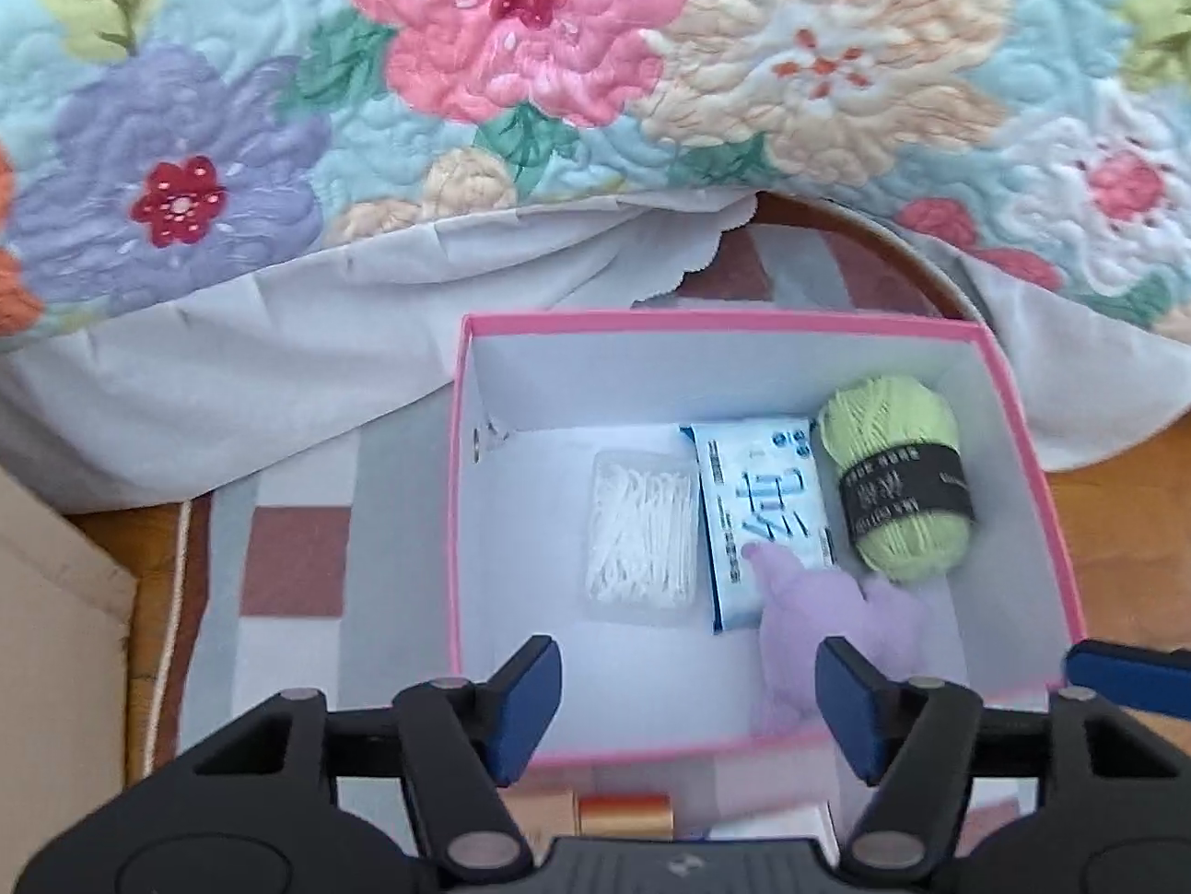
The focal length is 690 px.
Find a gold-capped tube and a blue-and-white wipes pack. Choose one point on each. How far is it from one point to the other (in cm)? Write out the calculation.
Gold-capped tube: pixel (624, 814), depth ≈ 30.3 cm
Blue-and-white wipes pack: pixel (757, 511), depth ≈ 38.8 cm
Difference across the image ≈ 15.9 cm
Depth difference = 38.8 - 30.3 = 8.5 cm
Straight-line distance = √(difference across the image² + depth difference²) = √(15.9² + 8.5²) = 18.0 cm
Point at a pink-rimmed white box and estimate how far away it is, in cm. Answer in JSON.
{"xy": [1029, 474], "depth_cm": 33.1}
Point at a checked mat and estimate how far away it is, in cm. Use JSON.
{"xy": [293, 557], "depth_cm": 35.2}
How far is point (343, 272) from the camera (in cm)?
32.1
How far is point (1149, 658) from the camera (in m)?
0.145
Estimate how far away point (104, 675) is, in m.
0.273
